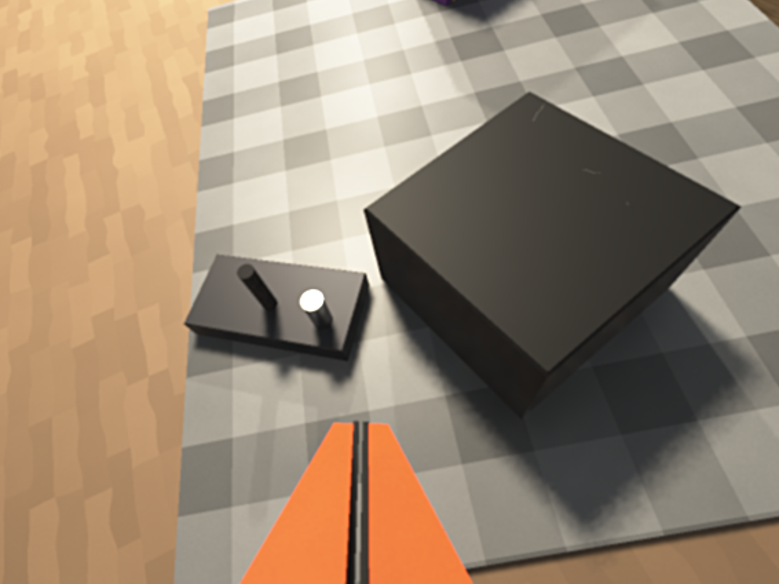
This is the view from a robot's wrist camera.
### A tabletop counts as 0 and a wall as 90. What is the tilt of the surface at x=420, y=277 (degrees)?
90

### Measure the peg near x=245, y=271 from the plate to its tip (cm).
2.2

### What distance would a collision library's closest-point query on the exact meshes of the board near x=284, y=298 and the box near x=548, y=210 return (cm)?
0.5

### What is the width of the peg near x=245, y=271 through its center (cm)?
0.6

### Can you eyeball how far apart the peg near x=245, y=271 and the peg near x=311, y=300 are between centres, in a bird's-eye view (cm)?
2.2

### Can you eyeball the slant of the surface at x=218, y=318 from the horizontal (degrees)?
0

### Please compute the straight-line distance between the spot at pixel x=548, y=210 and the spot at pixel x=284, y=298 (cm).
9.3

